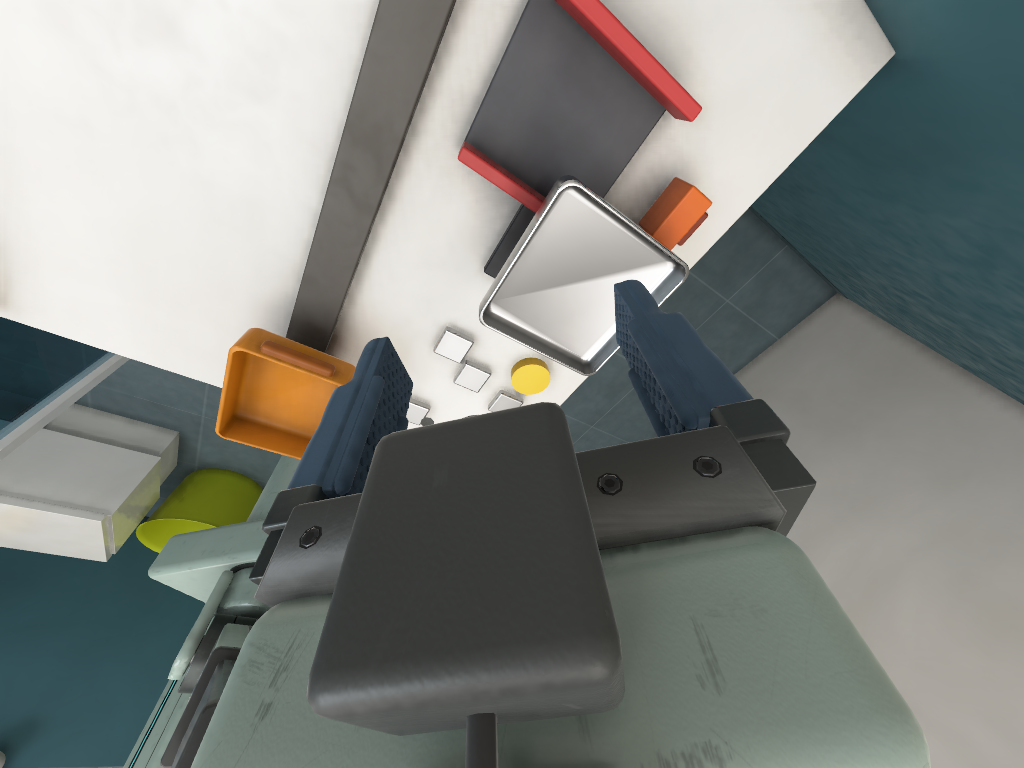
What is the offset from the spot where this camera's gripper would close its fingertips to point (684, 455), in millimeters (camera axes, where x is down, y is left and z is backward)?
(34, -36, 89)

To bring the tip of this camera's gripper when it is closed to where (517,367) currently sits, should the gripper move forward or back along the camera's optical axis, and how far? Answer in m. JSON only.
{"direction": "forward", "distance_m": 0.273}

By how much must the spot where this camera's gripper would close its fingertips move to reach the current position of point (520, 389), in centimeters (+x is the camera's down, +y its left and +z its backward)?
(2.7, -1.4, -29.1)

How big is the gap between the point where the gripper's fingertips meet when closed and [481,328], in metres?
0.253

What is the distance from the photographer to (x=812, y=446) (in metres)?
1.263

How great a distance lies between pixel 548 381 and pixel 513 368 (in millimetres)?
46

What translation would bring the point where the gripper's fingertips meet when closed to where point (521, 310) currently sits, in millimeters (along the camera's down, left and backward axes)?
(-41, -11, -141)

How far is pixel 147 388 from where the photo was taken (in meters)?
1.491

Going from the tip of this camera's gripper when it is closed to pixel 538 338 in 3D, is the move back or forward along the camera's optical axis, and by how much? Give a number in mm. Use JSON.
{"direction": "forward", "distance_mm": 158}

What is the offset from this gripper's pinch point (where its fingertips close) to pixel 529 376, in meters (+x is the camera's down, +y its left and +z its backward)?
(0.011, -0.024, -0.278)

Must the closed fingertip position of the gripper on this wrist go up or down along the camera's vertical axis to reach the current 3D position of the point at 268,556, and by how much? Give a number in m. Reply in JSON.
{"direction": "down", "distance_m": 0.061}

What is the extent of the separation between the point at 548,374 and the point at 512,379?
4.4cm

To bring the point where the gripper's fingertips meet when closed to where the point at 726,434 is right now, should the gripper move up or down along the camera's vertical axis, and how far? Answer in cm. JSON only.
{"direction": "down", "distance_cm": 3.0}

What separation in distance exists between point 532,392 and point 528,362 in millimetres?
44

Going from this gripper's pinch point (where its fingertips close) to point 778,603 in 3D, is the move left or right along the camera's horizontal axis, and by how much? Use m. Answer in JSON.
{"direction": "right", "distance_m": 0.039}

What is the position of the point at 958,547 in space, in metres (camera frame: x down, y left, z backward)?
(0.413, -1.128, -0.909)

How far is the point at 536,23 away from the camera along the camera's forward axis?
237 mm

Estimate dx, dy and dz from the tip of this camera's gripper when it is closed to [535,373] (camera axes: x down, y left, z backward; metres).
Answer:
(0.008, -0.031, -0.276)

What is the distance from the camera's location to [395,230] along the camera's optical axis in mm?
332

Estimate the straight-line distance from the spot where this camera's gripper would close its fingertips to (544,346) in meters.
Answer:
0.162
